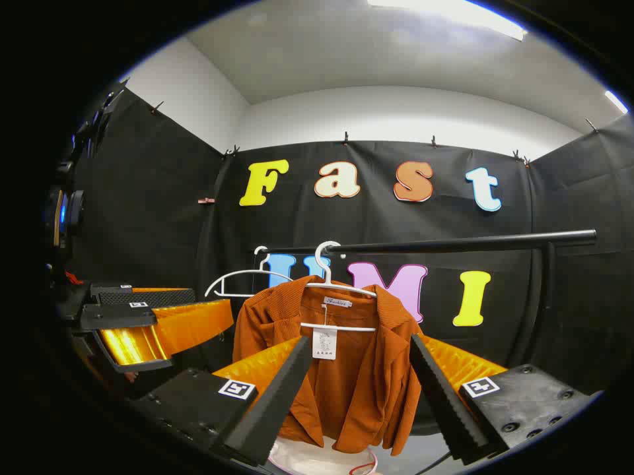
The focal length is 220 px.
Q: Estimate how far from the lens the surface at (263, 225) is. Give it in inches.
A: It's 41.7 inches away.
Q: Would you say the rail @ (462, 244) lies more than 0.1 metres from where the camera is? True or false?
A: True.
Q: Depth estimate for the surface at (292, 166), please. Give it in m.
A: It's 1.127 metres away.
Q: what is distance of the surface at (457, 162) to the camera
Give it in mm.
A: I'd estimate 910 millimetres.
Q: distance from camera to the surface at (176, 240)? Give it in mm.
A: It's about 967 millimetres away.
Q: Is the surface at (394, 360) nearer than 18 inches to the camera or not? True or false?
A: True.
